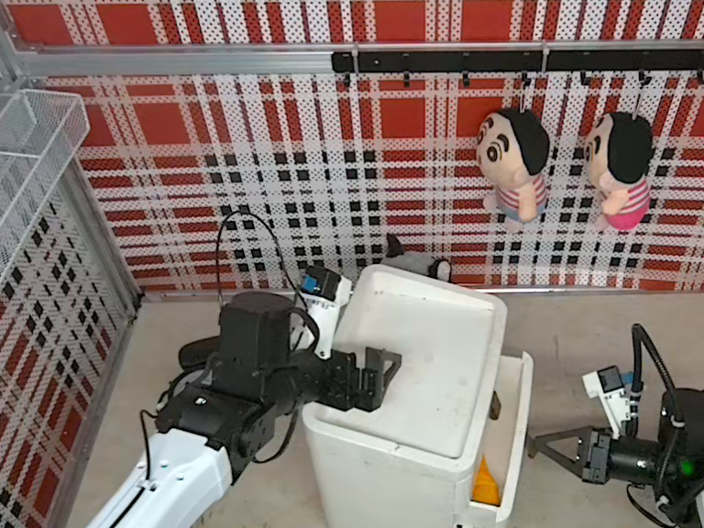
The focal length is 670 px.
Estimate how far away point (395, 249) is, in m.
1.010
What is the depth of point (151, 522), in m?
0.487
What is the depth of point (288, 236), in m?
1.198
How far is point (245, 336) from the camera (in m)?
0.595
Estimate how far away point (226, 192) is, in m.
1.114
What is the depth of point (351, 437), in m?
0.729
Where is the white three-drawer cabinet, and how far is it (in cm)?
(408, 474), 73.3 cm
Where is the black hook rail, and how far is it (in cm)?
(467, 61), 90.5 cm
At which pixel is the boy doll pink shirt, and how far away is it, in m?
(621, 147), 0.949 m
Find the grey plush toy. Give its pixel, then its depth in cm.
(436, 266), 97.4 cm
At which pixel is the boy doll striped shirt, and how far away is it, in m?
(513, 145), 0.929 m
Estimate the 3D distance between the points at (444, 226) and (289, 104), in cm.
34.4
